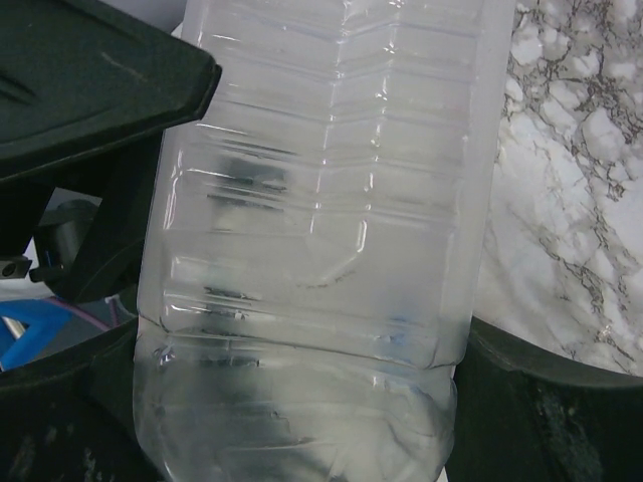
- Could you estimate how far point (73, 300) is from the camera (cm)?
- 18 cm
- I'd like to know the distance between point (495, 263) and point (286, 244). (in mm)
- 245 mm
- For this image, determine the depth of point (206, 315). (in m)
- 0.12 m
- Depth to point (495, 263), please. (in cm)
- 32 cm
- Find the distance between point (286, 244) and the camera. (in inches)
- 5 in
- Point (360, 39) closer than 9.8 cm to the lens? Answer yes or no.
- no
